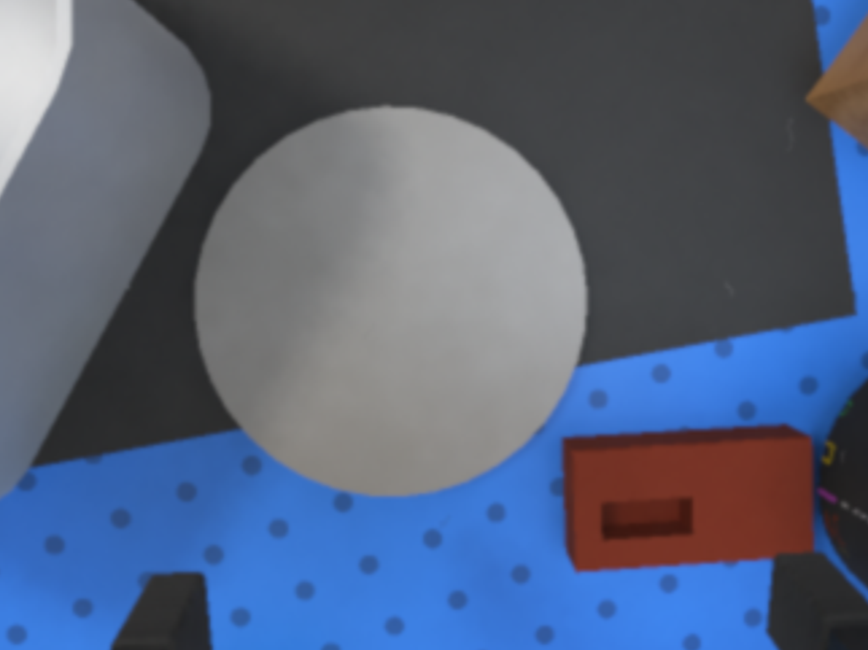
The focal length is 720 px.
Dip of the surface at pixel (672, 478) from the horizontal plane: 0°
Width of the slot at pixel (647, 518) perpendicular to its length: 1 cm
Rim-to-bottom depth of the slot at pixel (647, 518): 1 cm
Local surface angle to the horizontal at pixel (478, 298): 0°
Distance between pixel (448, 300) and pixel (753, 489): 9 cm
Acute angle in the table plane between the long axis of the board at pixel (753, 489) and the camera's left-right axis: 3°
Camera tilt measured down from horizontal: 83°
